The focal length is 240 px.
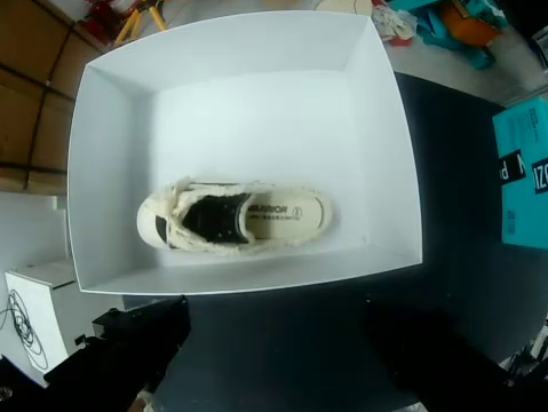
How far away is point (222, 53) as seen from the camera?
281 mm

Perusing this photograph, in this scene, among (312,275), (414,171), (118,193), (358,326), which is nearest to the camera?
(414,171)

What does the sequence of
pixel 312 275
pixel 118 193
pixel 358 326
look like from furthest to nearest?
pixel 358 326
pixel 118 193
pixel 312 275

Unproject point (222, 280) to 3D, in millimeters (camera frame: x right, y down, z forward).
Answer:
(-54, 78, 240)

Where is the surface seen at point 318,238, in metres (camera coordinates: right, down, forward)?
(0.064, 0.047, 0.341)

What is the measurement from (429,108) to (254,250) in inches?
15.50

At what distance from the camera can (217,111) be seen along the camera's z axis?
0.347 metres

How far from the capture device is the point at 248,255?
33.7cm

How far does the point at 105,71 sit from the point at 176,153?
7.01 inches

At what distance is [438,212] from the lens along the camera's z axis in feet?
1.132

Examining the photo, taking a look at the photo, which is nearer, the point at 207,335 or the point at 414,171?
the point at 414,171

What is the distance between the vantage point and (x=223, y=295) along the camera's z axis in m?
0.339

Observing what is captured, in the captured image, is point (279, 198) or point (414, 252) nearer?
point (414, 252)

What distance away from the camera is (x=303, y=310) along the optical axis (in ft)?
1.111

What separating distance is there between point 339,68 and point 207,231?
1.054 ft

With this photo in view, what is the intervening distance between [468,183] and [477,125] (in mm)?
143

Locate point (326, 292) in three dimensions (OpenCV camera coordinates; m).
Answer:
(0.079, 0.129, 0.340)

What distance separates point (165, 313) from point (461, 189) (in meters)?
0.476

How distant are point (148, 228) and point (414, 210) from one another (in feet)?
1.032

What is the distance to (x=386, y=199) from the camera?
0.274 metres

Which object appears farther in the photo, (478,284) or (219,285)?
(478,284)

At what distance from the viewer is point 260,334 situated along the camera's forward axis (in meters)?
0.337

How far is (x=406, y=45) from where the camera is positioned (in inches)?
44.20
